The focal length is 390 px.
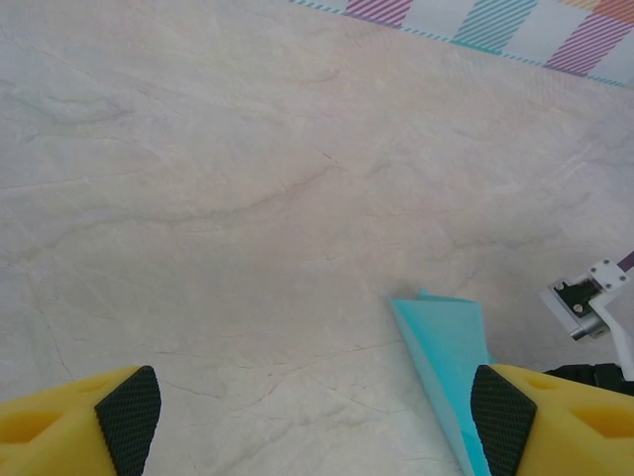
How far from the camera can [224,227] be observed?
32.8cm

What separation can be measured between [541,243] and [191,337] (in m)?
0.37

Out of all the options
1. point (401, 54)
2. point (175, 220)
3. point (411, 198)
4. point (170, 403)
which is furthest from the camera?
point (401, 54)

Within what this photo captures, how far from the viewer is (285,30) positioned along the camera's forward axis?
0.48 m

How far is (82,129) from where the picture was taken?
336mm

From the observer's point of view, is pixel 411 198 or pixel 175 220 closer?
pixel 175 220

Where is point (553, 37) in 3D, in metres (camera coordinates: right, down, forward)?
(0.373, -0.311, 0.593)

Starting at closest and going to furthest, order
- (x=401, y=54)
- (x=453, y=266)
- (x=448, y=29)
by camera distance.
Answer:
(x=453, y=266)
(x=401, y=54)
(x=448, y=29)

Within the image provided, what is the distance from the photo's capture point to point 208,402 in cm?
26.2

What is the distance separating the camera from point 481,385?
89 millimetres

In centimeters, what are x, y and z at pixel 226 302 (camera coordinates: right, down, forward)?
(-6.5, 4.9, 29.8)

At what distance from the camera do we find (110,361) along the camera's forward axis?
0.847ft

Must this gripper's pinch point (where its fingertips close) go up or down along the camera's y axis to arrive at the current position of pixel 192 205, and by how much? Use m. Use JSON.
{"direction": "up", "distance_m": 0.064}

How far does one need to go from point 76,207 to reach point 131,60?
0.18 meters

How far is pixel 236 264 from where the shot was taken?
12.40 inches

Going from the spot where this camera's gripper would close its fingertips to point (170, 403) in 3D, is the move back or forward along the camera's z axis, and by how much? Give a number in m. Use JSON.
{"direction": "forward", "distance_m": 0.163}

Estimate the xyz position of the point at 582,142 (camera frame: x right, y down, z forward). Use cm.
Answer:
(38.1, -13.6, 53.9)

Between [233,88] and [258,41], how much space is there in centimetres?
9.1

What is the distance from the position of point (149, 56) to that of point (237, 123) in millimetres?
120

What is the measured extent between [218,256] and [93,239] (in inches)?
3.69

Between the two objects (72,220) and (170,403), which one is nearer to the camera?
(170,403)

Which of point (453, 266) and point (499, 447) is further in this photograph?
point (453, 266)

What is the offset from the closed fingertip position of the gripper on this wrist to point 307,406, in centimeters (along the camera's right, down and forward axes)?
(-0.3, 8.4, 18.5)

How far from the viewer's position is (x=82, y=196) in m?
0.31

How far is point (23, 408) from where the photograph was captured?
0.230ft

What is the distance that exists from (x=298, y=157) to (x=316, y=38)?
200 millimetres

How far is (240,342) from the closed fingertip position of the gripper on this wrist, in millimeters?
205
